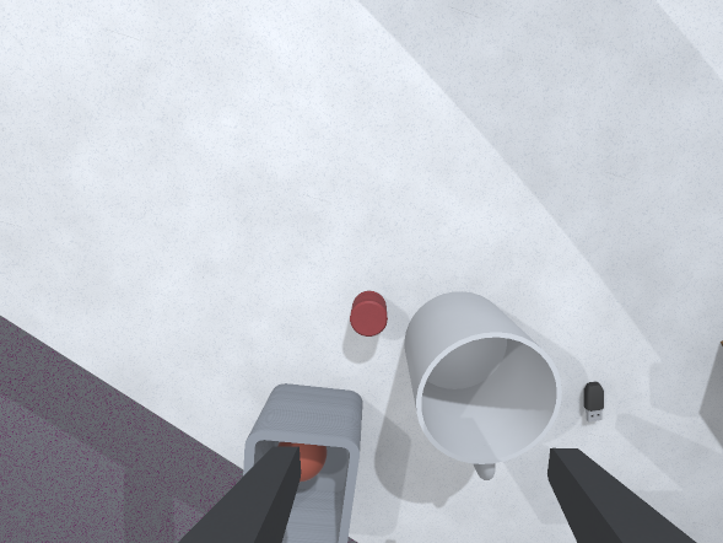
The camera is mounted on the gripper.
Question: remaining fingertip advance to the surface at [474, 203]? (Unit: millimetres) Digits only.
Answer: 181

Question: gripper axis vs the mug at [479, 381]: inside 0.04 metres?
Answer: No.

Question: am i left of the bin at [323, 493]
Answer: No.

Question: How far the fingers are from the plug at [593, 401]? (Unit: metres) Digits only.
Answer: 0.249

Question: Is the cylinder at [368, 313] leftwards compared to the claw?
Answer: Yes.

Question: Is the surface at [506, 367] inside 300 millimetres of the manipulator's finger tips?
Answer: Yes.

